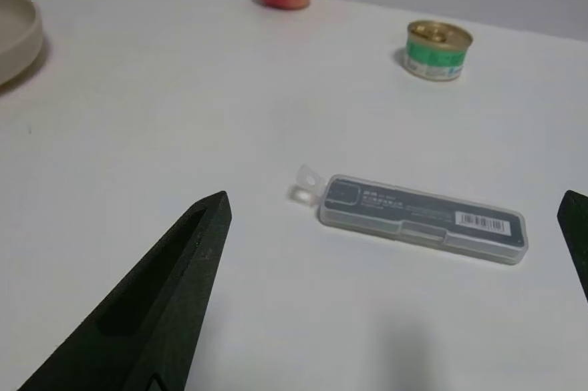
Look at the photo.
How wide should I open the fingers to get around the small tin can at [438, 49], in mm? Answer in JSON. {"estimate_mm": 59}
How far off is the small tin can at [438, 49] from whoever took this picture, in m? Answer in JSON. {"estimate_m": 0.419}
